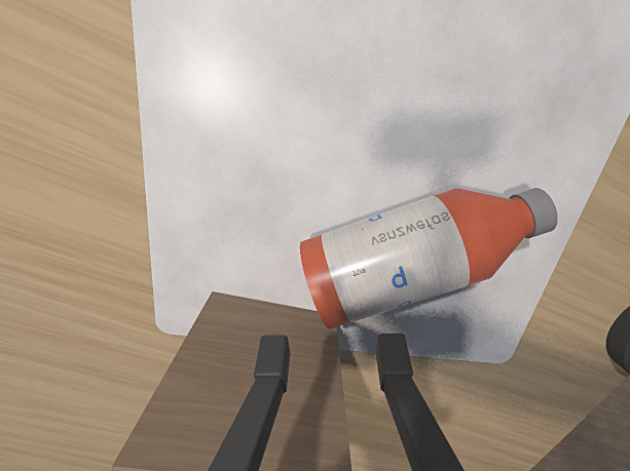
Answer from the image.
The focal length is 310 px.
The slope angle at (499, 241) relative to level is 32°.
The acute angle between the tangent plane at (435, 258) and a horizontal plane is 15°.
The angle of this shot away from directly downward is 21°.
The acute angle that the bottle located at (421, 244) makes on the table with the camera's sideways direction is 20°.
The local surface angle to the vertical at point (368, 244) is 38°.
